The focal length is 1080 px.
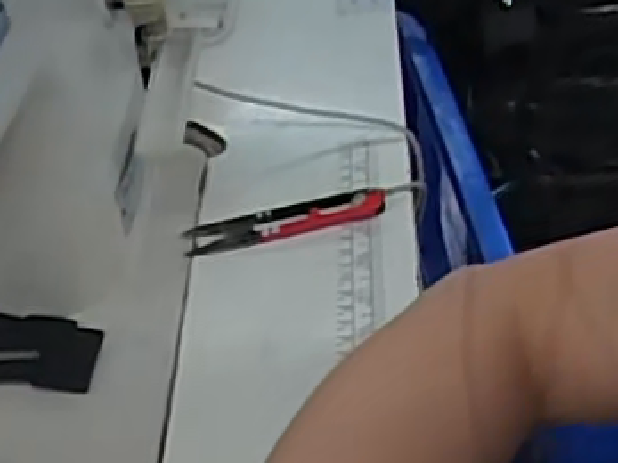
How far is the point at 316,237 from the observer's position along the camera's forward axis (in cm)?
55.1

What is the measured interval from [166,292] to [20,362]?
0.079 metres

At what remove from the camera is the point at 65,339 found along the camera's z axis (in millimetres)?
508

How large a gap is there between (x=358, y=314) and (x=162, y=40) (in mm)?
199

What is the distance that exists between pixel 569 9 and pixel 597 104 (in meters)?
0.118

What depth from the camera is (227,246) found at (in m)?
0.555

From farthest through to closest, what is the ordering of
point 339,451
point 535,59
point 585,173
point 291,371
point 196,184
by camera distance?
1. point 585,173
2. point 535,59
3. point 196,184
4. point 291,371
5. point 339,451

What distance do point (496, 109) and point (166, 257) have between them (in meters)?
0.348

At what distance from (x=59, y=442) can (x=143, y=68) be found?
23.6 centimetres

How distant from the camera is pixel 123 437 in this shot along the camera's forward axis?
1.519 ft

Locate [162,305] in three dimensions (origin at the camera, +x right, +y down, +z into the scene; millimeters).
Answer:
(-72, 36, 525)

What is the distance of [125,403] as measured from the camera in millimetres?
476

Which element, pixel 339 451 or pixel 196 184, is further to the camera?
pixel 196 184

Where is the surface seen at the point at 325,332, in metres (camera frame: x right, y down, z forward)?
(0.007, 0.047, 0.505)

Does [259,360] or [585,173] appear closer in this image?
[259,360]

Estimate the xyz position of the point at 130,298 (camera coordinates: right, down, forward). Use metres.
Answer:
(-0.088, 0.033, 0.528)

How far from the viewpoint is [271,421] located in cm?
46.8

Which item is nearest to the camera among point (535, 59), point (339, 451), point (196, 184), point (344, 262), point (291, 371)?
point (339, 451)

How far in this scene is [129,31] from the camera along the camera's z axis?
1.918 ft

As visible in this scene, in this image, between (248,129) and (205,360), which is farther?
(248,129)

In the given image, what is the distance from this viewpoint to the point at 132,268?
0.539 metres

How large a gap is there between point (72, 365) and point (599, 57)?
1.594 feet

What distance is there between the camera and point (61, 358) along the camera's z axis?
49.9 centimetres
